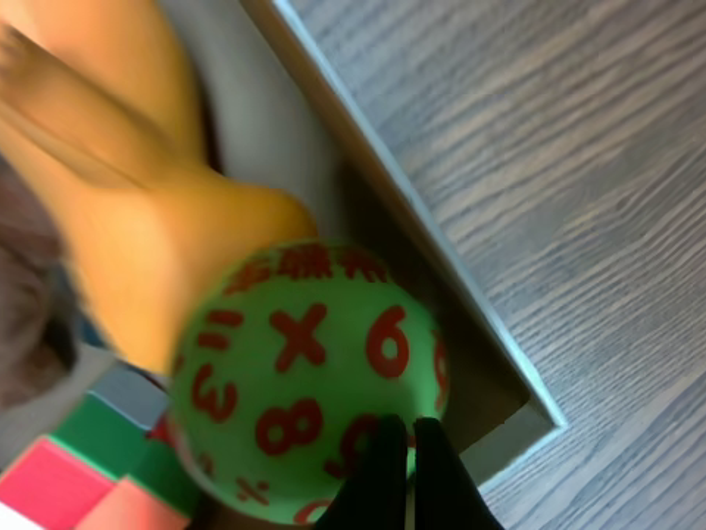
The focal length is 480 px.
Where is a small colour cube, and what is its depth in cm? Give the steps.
Position in the image: (97, 435)
Endpoints: (70, 415), (134, 462)
Size in the image = sqrt((134 - 70)^2 + (462 - 415)^2) = 79 px
True size ≈ 2.4 cm
Depth = focal length * true size / size in the image = 480 * 2.4 / 79 = 14.6 cm
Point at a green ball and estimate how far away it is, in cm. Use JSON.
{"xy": [314, 355], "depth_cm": 9.2}
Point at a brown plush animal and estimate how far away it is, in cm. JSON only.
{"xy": [3, 365], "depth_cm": 13.9}
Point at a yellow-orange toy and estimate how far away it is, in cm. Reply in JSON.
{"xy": [84, 115], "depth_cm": 10.6}
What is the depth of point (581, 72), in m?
0.19
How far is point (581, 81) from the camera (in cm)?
19.1
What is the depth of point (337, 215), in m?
0.18
